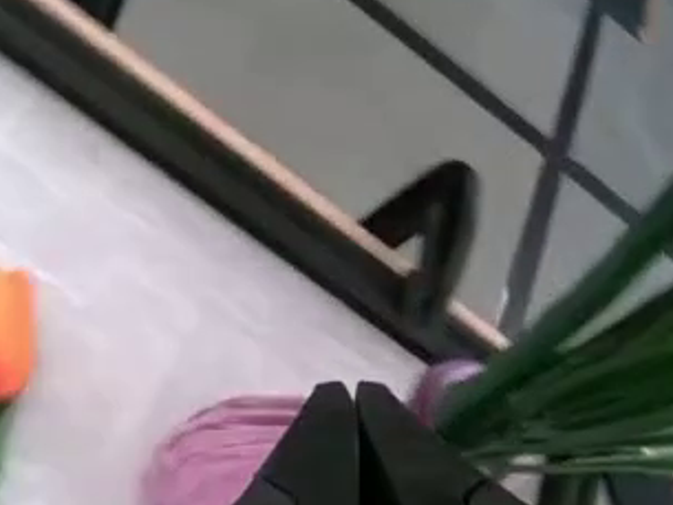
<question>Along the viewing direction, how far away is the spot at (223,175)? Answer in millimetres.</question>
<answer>320 mm</answer>
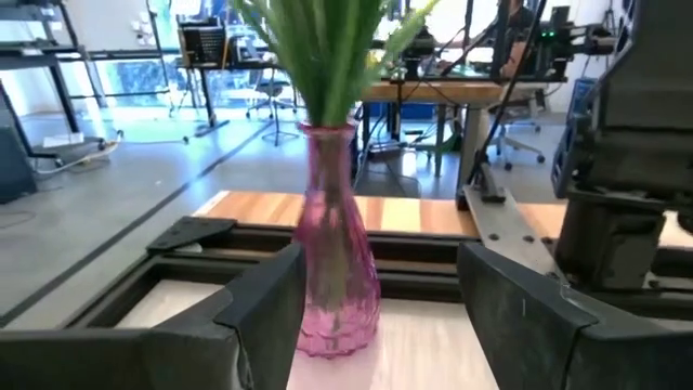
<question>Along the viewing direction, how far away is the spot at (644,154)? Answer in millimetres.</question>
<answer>209 mm</answer>
